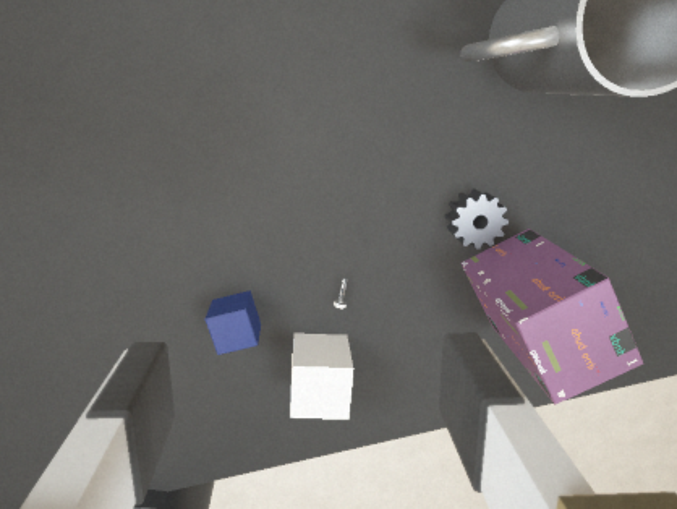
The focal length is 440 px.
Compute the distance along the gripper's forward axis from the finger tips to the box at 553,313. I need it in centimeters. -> Close to 11.9 cm.
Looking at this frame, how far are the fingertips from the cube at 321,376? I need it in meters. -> 0.208 m, roughly.
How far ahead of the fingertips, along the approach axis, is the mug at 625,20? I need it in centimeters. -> 17.8 cm in the pointing direction.
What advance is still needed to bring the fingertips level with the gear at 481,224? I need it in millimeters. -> 200 mm or so.
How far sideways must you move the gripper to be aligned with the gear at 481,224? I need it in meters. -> My estimate is 0.133 m right.
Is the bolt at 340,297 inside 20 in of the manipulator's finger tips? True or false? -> true
